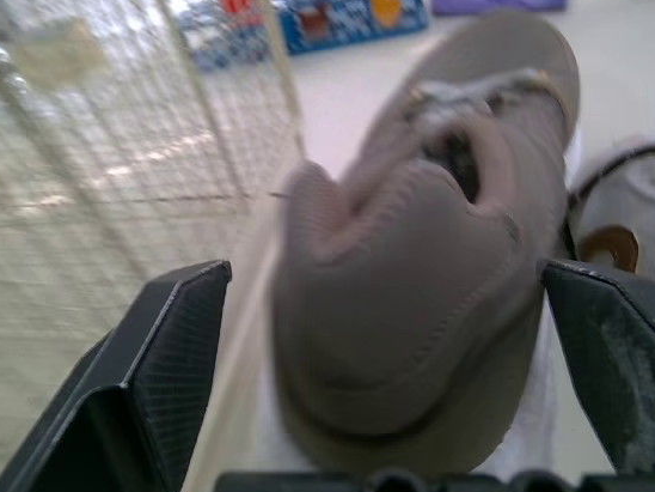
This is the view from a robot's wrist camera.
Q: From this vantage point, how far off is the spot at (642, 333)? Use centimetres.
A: 6.8
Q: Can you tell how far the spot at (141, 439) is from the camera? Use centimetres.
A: 6.3
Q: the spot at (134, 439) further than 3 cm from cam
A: Yes.
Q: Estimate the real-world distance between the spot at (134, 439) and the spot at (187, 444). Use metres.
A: 0.013
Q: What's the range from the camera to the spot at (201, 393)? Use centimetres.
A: 8.0
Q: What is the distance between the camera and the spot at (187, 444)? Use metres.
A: 0.073
